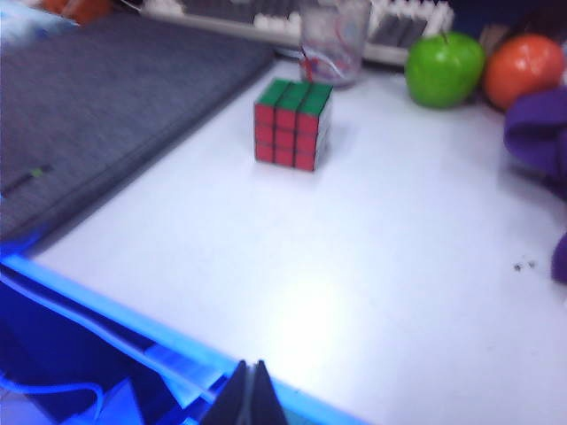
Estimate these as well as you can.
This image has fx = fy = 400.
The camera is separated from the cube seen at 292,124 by 33.3 cm.
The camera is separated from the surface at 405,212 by 32.3 cm.
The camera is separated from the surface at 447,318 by 25.0 cm.
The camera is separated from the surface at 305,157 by 35.1 cm.
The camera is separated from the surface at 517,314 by 25.3 cm.
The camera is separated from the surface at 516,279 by 27.4 cm.
